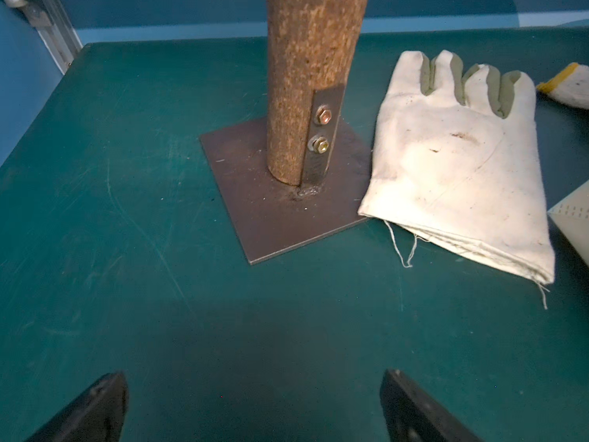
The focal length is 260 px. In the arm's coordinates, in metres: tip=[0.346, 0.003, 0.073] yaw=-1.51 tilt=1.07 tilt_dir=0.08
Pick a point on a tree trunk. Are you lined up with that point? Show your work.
Tree trunk: pixel (312, 72)
Spot straight below the gripper: (260, 392)
Offset right in the image ≈ 0.032 m
Offset up in the image ≈ 0.133 m
Image right, in the arm's axes = (cos(yaw), sin(yaw)) = (cos(-1.51), sin(-1.51)) = (0.061, -0.998)
Image up, in the arm's axes = (-sin(yaw), cos(yaw)) = (0.998, 0.061)
Move = offset right × image right + offset up × image up = 0.032 × (0.061, -0.998) + 0.133 × (0.998, 0.061) = (0.135, -0.024) m
New position = tip + move = (0.346, 0.003) + (0.135, -0.024) = (0.481, -0.021) m
Length of the move = √(0.135² + (-0.024)²) = 0.137 m
Lined up (within 0.02 m)? 0.137 ≥ 0.02, so no
